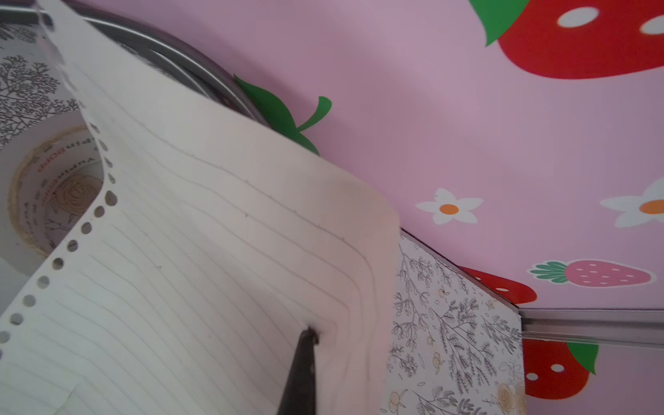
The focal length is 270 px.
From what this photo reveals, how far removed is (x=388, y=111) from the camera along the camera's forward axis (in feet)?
0.728

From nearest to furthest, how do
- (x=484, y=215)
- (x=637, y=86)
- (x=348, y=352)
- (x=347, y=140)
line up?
(x=348, y=352), (x=637, y=86), (x=347, y=140), (x=484, y=215)

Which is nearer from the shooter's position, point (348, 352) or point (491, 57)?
point (348, 352)

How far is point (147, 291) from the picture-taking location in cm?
13.3

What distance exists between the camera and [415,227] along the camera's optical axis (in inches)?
13.28

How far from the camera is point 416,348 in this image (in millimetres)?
307

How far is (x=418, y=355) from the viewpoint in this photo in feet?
1.005

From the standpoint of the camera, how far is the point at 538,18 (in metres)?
0.154

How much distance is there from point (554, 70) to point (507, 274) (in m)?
0.273

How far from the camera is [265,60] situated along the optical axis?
0.210 meters

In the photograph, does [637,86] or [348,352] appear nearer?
[348,352]

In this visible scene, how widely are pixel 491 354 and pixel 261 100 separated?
410mm

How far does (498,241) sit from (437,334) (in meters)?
0.123

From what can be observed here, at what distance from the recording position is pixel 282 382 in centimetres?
12.9

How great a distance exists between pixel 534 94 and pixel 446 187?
0.106 m

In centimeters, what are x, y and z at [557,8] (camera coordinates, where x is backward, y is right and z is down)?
(-14.9, 12.1, -10.0)

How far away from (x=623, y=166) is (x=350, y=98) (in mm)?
210

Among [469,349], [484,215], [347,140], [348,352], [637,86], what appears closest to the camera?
[348,352]

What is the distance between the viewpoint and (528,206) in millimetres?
272

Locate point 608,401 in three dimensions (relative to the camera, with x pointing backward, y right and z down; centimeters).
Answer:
(-37.8, 35.2, 23.0)

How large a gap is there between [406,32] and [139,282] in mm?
206

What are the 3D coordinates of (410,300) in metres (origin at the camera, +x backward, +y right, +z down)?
(-0.317, 0.087, 0.097)

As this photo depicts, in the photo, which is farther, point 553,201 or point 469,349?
point 469,349
